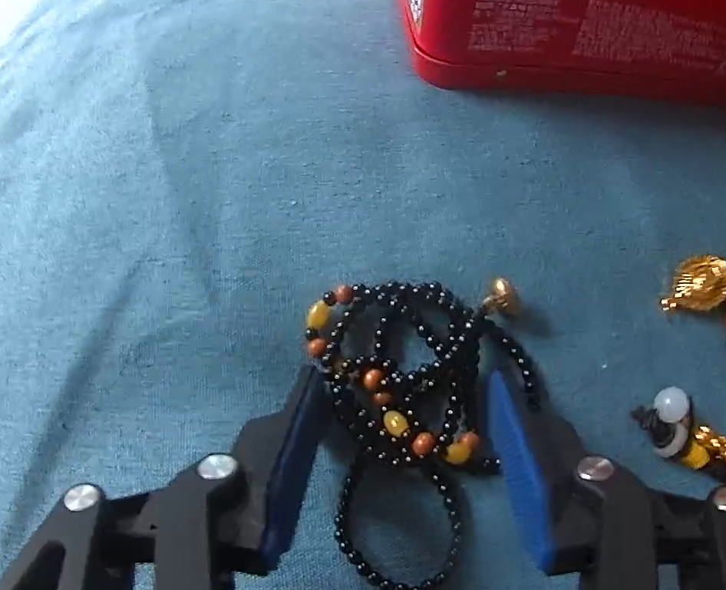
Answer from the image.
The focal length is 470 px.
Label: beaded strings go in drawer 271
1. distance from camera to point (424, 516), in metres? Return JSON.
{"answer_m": 0.110}
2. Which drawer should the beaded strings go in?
Drawer 271
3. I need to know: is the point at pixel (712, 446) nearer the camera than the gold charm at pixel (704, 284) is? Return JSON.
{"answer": true}
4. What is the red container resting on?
A blue-green cloth
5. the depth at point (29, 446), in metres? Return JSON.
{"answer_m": 0.114}
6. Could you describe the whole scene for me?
A coiled string of small black beads, with some orange and yellow ones, lies on a blue-green cloth between two dark gripper jaws with blue pads. A shiny gold ornament and a piece with a pale round bead are partly in view on the right. Part of a red container with small printed text sits at the top.
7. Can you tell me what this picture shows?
A gripper with blue-lined jaws is reaching around a tangled string of black beads on a blue-green cloth.
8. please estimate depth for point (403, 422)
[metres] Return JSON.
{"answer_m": 0.116}
